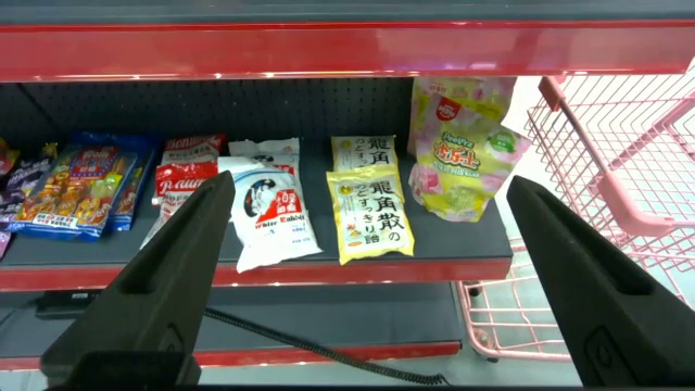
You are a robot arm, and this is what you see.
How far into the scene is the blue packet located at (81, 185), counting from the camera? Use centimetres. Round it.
Maybe 63 centimetres.

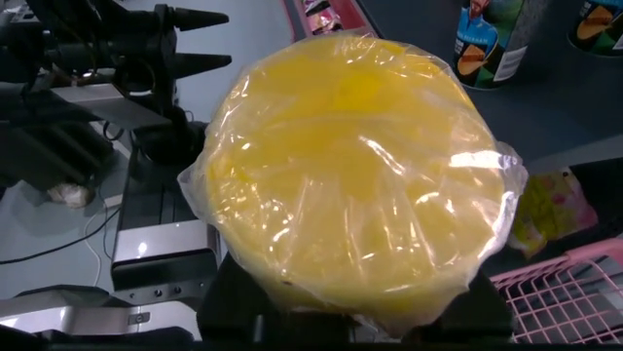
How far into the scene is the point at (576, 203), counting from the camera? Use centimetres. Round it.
Maybe 48 centimetres.

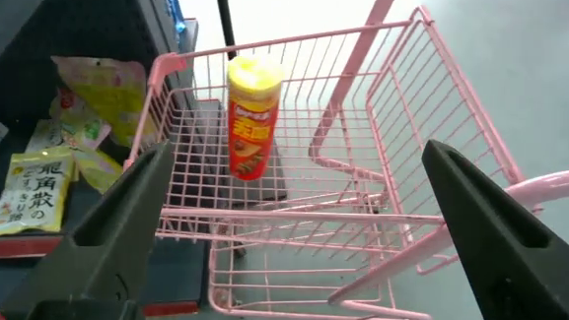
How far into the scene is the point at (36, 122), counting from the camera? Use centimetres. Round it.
Maybe 72 centimetres.

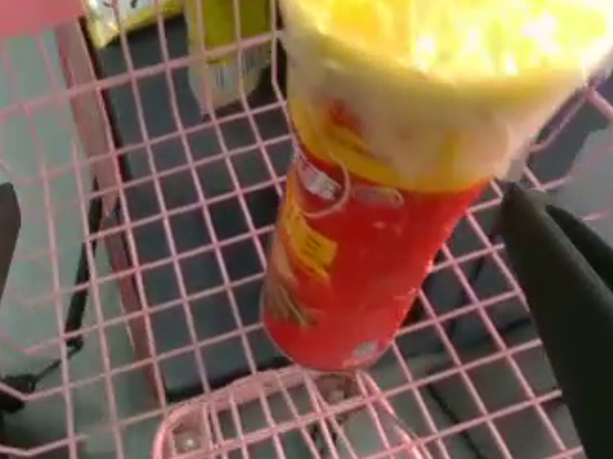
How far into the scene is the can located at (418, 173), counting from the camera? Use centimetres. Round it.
Maybe 14 centimetres.

